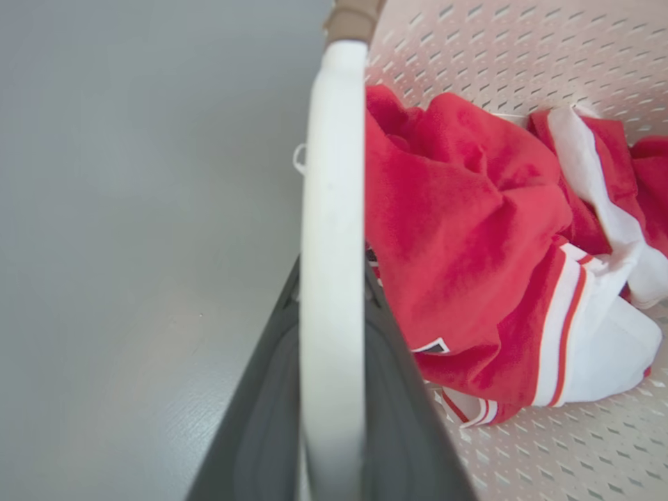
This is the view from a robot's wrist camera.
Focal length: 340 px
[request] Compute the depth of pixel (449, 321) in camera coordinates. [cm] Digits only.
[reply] 12.0
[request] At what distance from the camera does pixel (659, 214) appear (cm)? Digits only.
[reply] 18.6
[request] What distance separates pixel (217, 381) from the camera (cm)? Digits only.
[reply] 20.7
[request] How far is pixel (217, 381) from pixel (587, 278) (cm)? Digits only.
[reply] 20.7
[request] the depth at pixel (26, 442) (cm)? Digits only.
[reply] 18.2
